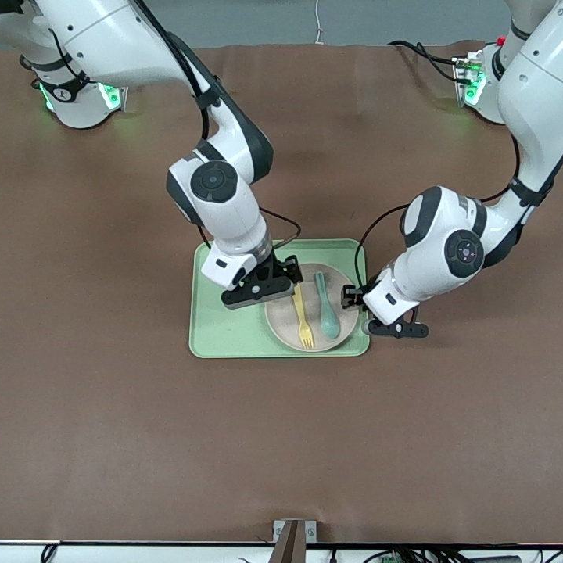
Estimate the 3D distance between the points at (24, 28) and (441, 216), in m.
0.877
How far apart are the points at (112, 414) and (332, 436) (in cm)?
45.0
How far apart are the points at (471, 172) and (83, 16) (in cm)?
91.8
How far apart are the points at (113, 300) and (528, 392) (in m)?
0.903
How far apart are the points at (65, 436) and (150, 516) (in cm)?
23.8
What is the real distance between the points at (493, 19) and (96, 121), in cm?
205.8
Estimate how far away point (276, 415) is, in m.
1.048
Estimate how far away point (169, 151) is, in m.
1.281
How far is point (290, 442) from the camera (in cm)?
102.6
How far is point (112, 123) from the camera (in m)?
1.308
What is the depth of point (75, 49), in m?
0.678
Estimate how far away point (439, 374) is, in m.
1.067
